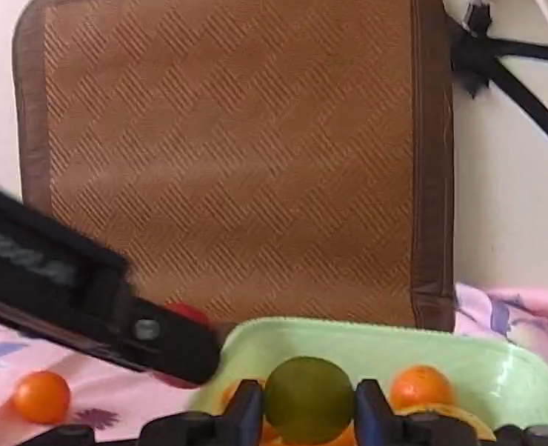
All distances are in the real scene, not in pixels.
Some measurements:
Measure how far the spot at (46, 264) and the spot at (104, 372) are from each other. No need to be exact. Write numbers in words. Two hundred sixty-nine millimetres
How far away does the spot at (295, 293) sit from the point where this was shot? No need to be exact. Write numbers in words. Four hundred forty-nine millimetres
If you measured straight from the spot at (138, 189) to the spot at (295, 293) with a ruler, what would you get? No need to be exact. Write numbers in words. One hundred fifty-nine millimetres
Quick one: depth of the spot at (46, 264)? No need to be exact. Write numbers in words. Ninety-six millimetres
So which is further, the spot at (104, 372) or the spot at (75, 410)? The spot at (104, 372)
Say the depth of the spot at (528, 295). No need to be exact. Write numbers in words. Four hundred thirty-six millimetres
The spot at (138, 189) is how far from the camera? No need to be exact. Write numbers in words. Four hundred sixty-three millimetres
